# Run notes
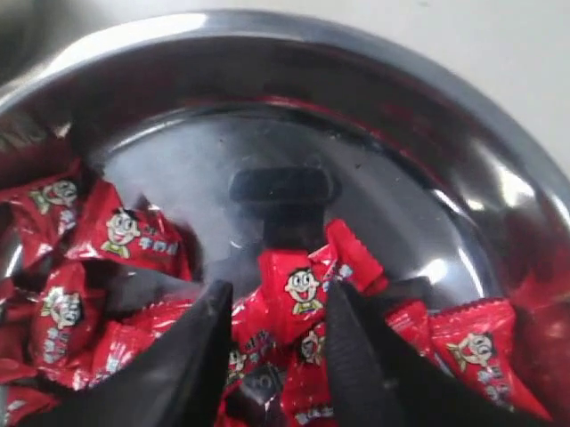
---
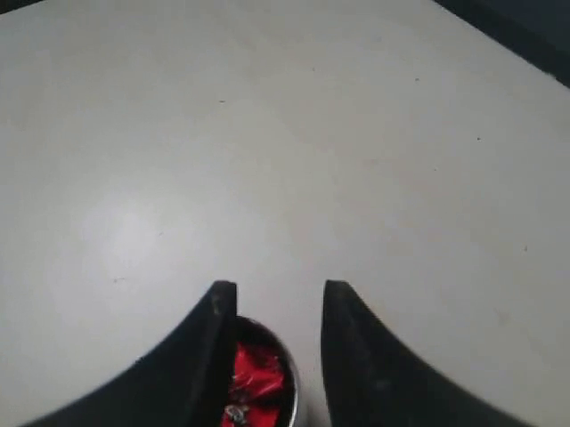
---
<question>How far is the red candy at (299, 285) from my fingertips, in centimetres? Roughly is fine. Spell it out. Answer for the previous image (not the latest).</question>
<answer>Three centimetres</answer>
